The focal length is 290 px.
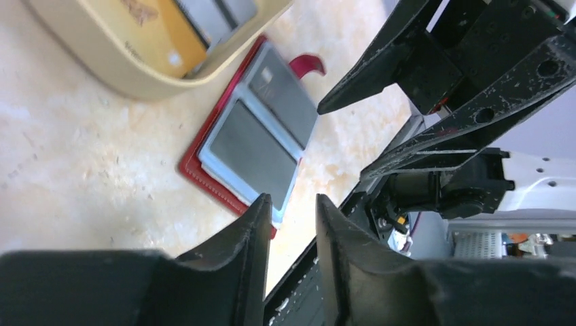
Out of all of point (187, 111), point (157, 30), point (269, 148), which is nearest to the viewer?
point (157, 30)

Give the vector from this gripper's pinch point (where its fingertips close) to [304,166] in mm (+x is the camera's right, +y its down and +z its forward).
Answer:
(12, -16, 153)

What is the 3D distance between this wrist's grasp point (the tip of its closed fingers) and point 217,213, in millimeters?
84

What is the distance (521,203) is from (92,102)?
0.441m

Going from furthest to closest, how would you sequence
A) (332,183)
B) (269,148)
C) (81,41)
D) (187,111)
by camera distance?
1. (332,183)
2. (269,148)
3. (187,111)
4. (81,41)

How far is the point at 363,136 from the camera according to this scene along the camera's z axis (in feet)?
1.401

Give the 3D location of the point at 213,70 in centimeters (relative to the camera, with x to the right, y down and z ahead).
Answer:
(-4.7, -5.5, 17.4)

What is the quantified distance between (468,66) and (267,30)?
17.9 cm

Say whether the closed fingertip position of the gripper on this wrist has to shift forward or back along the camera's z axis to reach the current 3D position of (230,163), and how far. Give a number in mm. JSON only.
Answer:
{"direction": "forward", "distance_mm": 64}

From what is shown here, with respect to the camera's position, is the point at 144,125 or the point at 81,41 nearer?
the point at 81,41

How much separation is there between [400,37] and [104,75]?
7.03 inches

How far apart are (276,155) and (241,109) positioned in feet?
0.165

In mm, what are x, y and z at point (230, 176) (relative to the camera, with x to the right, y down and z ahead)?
(-45, 9, 212)

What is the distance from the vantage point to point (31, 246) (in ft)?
0.428

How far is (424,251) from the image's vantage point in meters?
0.570

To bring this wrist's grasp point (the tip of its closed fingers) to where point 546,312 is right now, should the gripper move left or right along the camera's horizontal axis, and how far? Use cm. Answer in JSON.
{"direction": "right", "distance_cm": 2.6}

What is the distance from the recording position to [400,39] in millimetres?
195

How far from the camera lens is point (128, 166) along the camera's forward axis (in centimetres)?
16.7

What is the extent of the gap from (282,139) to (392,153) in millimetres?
106

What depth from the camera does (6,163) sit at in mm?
128

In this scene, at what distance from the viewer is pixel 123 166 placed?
0.165 meters

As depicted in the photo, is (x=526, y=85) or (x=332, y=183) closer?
(x=526, y=85)

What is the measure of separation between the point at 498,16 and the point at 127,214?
0.233m

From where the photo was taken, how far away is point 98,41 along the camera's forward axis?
5.17 inches

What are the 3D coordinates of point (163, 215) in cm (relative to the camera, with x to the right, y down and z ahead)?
(-7.9, 3.2, 17.9)

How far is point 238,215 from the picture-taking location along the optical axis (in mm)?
224
